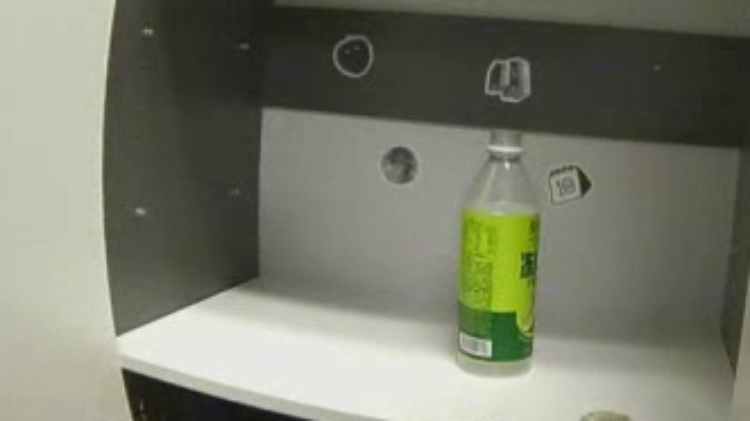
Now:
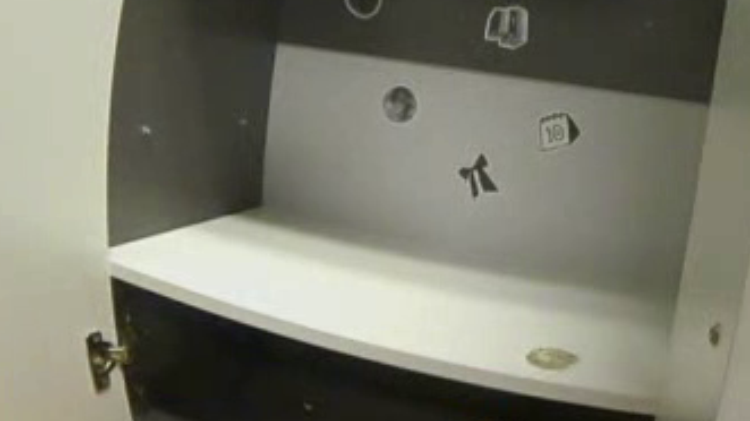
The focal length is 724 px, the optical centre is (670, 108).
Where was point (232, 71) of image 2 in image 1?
[217, 139]
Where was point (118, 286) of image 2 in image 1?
[130, 377]
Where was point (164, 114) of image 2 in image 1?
[155, 188]
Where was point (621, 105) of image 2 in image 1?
[634, 154]
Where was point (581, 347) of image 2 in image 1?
[633, 408]
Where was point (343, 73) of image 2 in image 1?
[336, 136]
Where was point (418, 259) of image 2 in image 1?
[437, 324]
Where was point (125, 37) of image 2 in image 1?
[112, 112]
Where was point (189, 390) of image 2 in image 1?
out of view
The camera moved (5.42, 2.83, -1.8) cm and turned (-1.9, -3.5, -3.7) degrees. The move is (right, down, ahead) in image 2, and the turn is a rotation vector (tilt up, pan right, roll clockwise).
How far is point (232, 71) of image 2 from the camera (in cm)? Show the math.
Same point in image 1: (217, 139)
Lens distortion: too large to triangulate
Depth ~ 64.0 cm
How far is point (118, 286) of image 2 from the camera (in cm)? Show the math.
Same point in image 1: (130, 377)
Lens distortion: too large to triangulate
Depth ~ 47.2 cm
